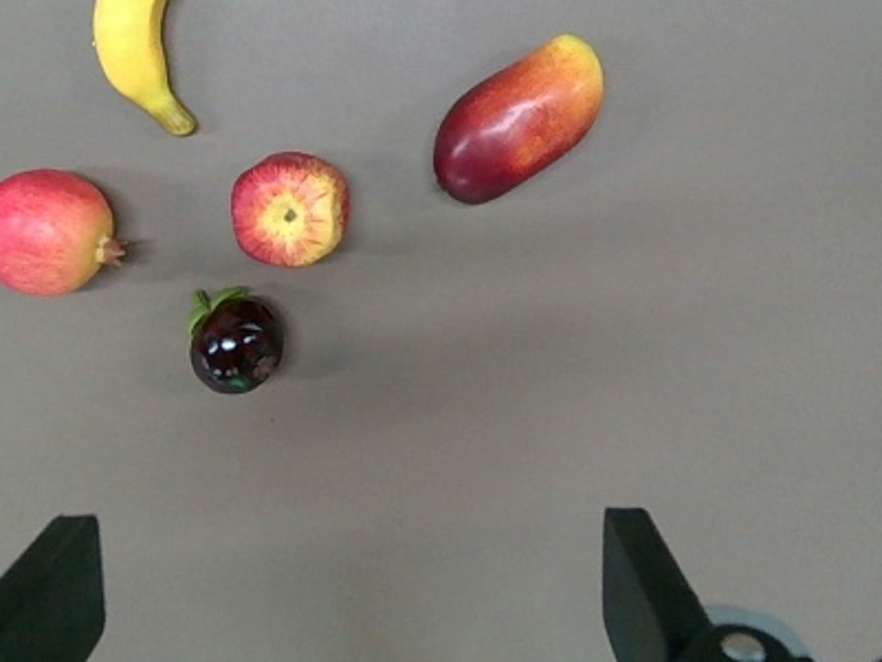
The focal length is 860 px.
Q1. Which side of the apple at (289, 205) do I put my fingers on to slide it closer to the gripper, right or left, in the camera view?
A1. Left.

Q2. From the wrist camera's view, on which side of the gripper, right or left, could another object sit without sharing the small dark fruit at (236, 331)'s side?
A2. Right.

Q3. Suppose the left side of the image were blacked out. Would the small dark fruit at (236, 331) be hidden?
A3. Yes.

